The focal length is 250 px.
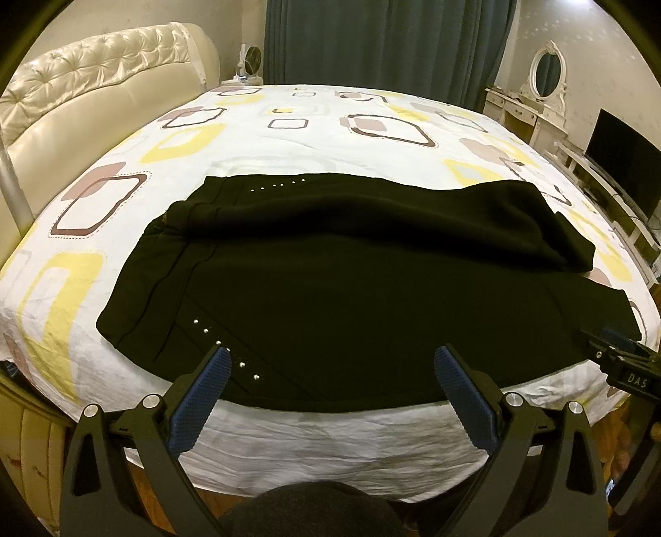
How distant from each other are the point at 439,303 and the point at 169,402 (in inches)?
9.54

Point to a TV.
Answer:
(623,165)

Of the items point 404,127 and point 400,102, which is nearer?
point 404,127

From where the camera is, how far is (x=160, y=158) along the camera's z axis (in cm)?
47.8

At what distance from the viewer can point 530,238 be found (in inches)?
11.36

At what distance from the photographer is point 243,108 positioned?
77.9 cm

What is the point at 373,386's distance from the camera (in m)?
0.191

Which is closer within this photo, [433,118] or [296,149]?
[296,149]

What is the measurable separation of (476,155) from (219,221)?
0.704 m

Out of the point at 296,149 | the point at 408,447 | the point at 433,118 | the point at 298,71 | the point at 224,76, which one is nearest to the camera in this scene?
the point at 408,447

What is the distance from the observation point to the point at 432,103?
1162 mm

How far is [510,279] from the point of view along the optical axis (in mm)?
271

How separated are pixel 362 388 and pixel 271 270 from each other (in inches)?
5.68

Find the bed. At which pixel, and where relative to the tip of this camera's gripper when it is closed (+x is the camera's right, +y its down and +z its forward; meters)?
[310,124], offset (-0.064, -0.455, 0.484)

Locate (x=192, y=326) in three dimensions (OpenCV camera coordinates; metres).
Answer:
(-0.132, 0.048, 0.207)

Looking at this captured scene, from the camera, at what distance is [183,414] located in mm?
62

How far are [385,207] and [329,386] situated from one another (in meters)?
0.201

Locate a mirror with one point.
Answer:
[537,95]

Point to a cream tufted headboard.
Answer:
(95, 99)

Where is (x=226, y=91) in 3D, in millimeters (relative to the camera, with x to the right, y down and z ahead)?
(-622, -1070, 1089)

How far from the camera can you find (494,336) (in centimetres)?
22.2
